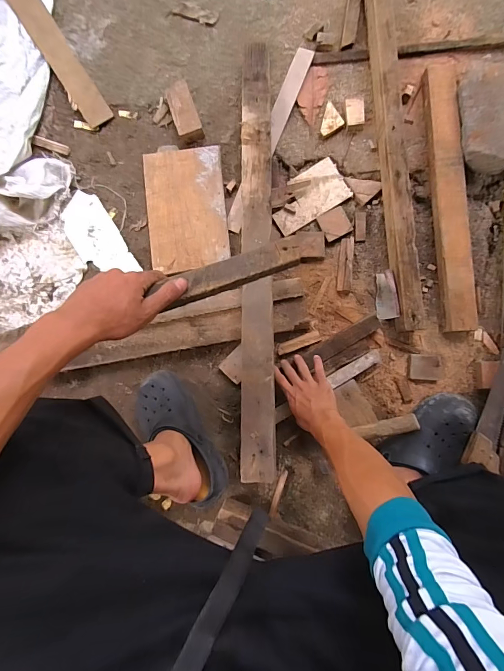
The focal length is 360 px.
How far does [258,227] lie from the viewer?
0.70m

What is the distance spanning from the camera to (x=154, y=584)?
0.39m

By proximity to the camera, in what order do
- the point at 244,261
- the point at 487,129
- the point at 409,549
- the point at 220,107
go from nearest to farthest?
the point at 409,549 → the point at 244,261 → the point at 487,129 → the point at 220,107

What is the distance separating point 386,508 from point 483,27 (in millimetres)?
1001

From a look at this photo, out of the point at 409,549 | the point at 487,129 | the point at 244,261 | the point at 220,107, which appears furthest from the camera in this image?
the point at 220,107

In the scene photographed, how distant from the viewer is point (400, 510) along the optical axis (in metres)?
0.35

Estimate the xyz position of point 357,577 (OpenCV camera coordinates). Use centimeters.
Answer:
(11.6, 26.3, 39.1)

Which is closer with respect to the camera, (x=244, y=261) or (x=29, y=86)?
(x=244, y=261)

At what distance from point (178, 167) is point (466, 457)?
2.664ft

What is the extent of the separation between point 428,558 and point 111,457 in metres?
0.37

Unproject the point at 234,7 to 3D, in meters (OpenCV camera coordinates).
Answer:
(-0.038, -0.749, 0.796)

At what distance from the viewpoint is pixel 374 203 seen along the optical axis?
0.78 metres

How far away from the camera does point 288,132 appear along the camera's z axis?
30.24 inches

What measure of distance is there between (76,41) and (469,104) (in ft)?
2.86

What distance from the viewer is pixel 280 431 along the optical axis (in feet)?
2.46

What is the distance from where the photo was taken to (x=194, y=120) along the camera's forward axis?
756 millimetres

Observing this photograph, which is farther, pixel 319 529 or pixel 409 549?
pixel 319 529

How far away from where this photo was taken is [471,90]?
67.3 cm

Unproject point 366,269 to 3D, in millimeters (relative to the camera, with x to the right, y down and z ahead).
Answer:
(249, -145, 760)

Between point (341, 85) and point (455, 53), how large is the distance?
0.26 meters

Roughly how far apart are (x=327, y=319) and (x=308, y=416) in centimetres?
23.5

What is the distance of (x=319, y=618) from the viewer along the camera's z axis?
37.6cm
